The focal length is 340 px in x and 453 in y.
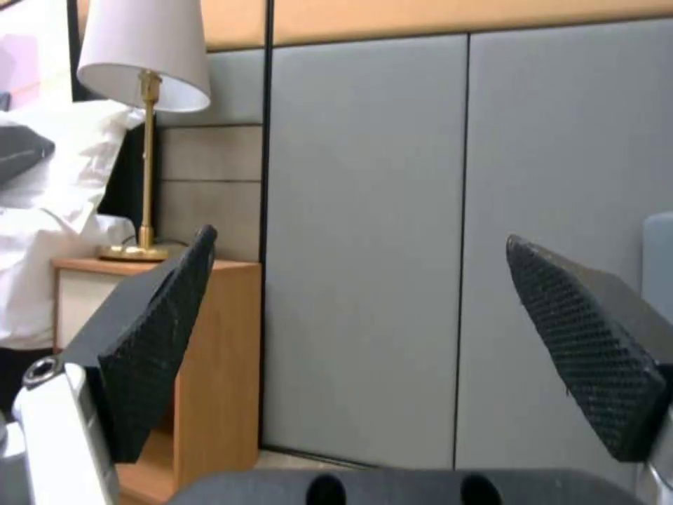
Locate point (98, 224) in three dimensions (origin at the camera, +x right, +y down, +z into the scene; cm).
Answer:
(-62.4, -5.3, 88.6)

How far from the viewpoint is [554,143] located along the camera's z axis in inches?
31.25

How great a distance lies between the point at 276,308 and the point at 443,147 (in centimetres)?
55.7

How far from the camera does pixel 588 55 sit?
2.545 feet

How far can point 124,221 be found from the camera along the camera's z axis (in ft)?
3.253

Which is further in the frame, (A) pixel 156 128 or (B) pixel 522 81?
(A) pixel 156 128

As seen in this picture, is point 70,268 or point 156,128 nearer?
point 70,268

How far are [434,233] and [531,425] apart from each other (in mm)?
414

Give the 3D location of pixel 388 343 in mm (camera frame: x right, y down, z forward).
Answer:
(133, 180, 900)

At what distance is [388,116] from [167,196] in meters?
0.706

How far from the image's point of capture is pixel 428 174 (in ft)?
2.848

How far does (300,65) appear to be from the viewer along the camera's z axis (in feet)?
3.123

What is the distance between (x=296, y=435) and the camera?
0.968m

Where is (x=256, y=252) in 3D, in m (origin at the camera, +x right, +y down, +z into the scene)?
(-0.236, 0.000, 0.997)

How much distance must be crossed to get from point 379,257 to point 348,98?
13.05 inches

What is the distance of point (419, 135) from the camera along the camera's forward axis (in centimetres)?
87.2

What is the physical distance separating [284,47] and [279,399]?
29.57 inches

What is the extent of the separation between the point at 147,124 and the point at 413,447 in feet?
3.083

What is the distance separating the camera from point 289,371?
3.184 feet

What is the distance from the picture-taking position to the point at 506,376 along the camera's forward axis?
2.713 ft
